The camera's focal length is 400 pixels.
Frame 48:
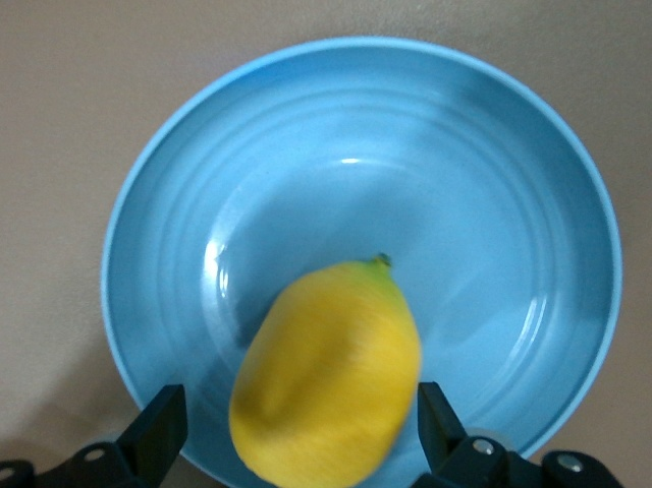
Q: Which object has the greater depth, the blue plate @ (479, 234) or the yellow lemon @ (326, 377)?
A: The blue plate is more distant.
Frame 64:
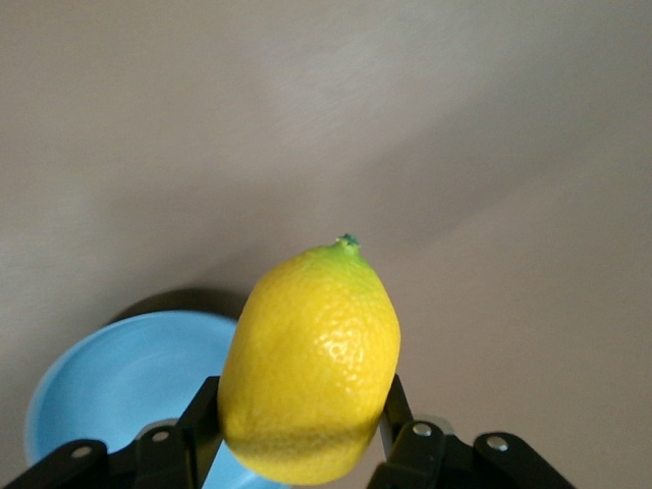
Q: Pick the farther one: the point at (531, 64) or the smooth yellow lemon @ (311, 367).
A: The point at (531, 64) sits farther back.
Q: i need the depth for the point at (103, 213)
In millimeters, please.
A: 282 mm, roughly.
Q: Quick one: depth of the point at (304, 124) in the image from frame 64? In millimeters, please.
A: Roughly 289 mm.
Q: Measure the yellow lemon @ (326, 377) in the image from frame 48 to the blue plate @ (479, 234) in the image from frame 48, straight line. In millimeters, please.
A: The distance is about 87 mm.
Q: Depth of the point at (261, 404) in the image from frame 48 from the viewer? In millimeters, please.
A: 135 mm, roughly.
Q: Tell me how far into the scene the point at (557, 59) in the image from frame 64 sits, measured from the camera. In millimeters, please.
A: Looks like 306 mm.
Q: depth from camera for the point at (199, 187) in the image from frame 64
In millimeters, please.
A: Looks like 288 mm.
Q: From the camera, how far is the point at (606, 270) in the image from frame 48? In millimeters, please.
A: Depth: 153 mm.
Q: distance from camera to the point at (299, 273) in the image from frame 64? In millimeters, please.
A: Roughly 132 mm.
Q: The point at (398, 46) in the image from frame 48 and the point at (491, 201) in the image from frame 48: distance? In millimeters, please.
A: I'd say 70 mm.
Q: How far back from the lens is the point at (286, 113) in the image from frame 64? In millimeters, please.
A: 285 mm or so.
